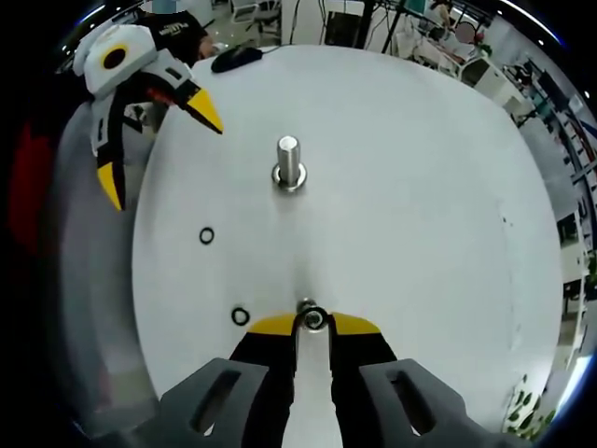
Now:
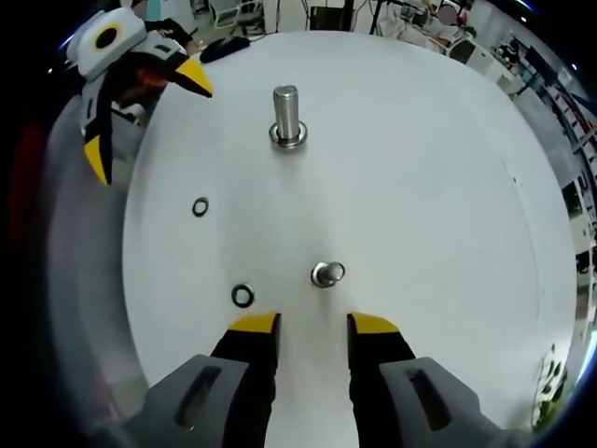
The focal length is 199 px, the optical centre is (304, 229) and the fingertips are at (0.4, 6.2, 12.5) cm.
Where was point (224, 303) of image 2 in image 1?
[224, 322]
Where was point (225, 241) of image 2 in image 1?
[227, 269]
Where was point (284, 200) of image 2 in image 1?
[281, 239]
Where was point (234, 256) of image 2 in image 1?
[234, 282]
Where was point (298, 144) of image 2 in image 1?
[297, 188]
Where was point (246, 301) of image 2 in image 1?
[244, 320]
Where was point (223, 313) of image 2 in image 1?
[223, 330]
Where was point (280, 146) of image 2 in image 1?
[280, 187]
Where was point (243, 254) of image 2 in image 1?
[242, 282]
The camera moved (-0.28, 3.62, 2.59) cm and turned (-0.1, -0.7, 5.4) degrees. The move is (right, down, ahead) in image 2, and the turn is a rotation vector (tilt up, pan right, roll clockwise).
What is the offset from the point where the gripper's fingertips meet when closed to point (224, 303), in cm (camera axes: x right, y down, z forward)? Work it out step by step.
Same point in image 1: (224, 322)
Lens distortion: too large to triangulate
Estimated depth ≈ 14.2 cm
Right of the camera ≈ -6.5 cm
Down from the camera ≈ 6.0 cm
From the fingertips = (right, down, depth) - fingertips = (-6.5, 6.0, 14.2) - (0.4, 6.2, 12.5) = (-6.9, -0.2, 1.7) cm
Would the fingertips close on that exact spot? no
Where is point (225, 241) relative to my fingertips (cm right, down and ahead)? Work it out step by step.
Same point in image 1: (227, 269)
Lens distortion: too large to triangulate
Estimated depth ≈ 15.6 cm
Right of the camera ≈ -6.6 cm
Down from the camera ≈ 1.0 cm
From the fingertips = (right, down, depth) - fingertips = (-6.6, 1.0, 15.6) - (0.4, 6.2, 12.5) = (-7.0, -5.2, 3.1) cm
Would the fingertips close on that exact spot? no
